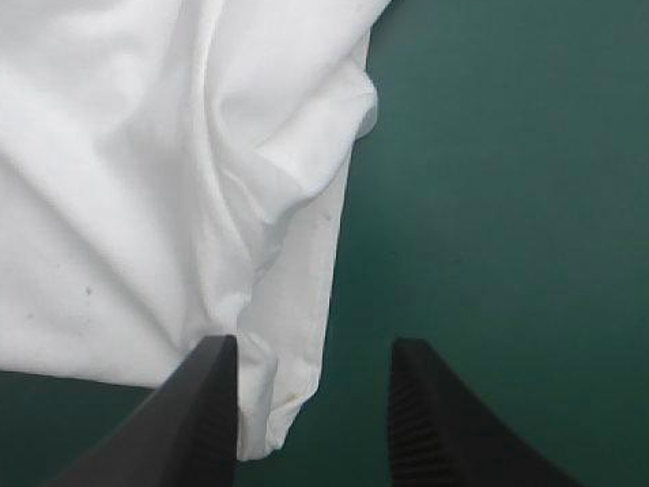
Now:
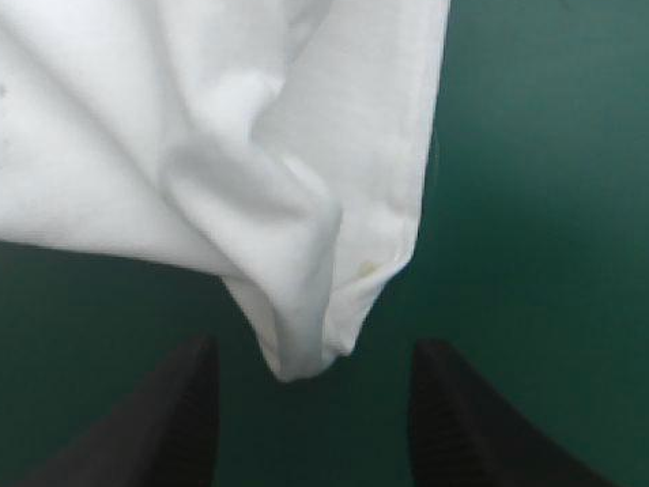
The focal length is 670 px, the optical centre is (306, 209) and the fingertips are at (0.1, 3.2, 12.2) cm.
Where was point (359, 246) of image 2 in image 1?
[287, 383]
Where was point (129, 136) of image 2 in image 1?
[164, 320]
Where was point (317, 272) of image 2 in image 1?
[265, 394]
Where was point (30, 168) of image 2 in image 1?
[101, 335]
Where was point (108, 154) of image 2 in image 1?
[149, 328]
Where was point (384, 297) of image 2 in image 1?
[301, 414]
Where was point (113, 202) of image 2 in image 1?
[150, 355]
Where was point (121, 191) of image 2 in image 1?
[155, 349]
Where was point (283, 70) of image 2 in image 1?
[251, 291]
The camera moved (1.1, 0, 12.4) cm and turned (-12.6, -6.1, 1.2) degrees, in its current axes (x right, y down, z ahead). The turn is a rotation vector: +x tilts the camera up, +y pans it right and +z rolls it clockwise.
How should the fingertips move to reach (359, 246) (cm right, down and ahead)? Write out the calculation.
Match in image 1: (287, 383)
Lens distortion: small, but the shift is too small to rely on once the turn is undone
Depth by eye ≈ 15.3 cm
Right of the camera = (x − centre x) × depth ÷ focal length = (359 − 306) × 15.3 ÷ 670 = 1.2 cm
Down from the camera = (y − centre y) × depth ÷ focal length = (246 − 209) × 15.3 ÷ 670 = 0.8 cm
From the fingertips = (right, down, depth) − fingertips = (1.2, 0.8, 15.3) − (0.1, 3.2, 12.2) = (1.1, -2.4, 3.1) cm
Between the fingers? no
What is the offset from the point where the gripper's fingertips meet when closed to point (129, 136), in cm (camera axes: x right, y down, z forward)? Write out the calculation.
Match in image 1: (164, 320)
Lens distortion: small
With the camera's turn undone = (164, 320) rotated by (12.6, 6.1, -1.2) degrees = (239, 173)
Shift in x = 239 − 129 = 110 px
Pixels from centre = 239 − 306 = -67 px
Depth = (focal length × move right − pixels from centre × move ahead) ÷ shift = (670 × 1.1 − (-67) × 12.4) ÷ 110 = (737 − (-830.8)) ÷ 110 = 1567.8 ÷ 110 = 14.3 cm
Right of the camera = (x − centre x) × depth ÷ focal length = (129 − 306) × 14.3 ÷ 670 = -3.8 cm
Down from the camera = (y − centre y) × depth ÷ focal length = (136 − 209) × 14.3 ÷ 670 = -1.6 cm
From the fingertips = (right, down, depth) − fingertips = (-3.8, -1.6, 14.3) − (0.1, 3.2, 12.2) = (-3.9, -4.8, 2.1) cm
Between the fingers? no
